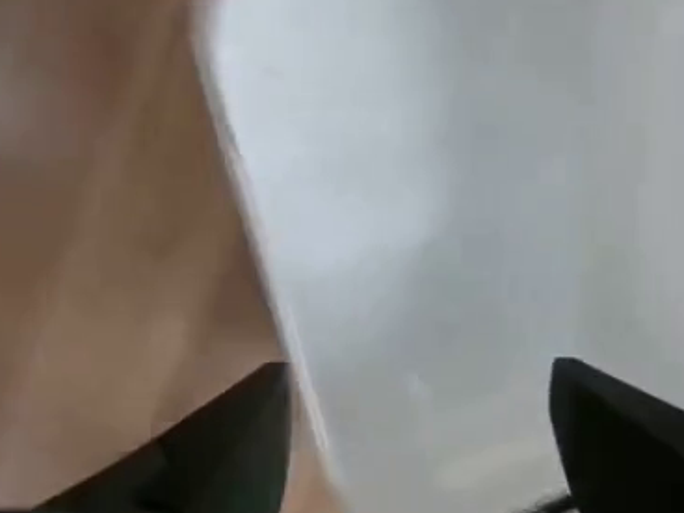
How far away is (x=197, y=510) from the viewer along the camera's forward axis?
62 mm

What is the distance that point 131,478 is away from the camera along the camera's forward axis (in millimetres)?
64

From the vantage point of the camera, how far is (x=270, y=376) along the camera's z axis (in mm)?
96

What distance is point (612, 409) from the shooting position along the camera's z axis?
8.0 cm

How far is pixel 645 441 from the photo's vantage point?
2.84 inches

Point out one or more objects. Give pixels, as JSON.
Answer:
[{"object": "white basket", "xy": [508, 209]}]

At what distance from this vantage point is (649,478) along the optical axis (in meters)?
0.071

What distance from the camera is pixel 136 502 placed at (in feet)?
0.191
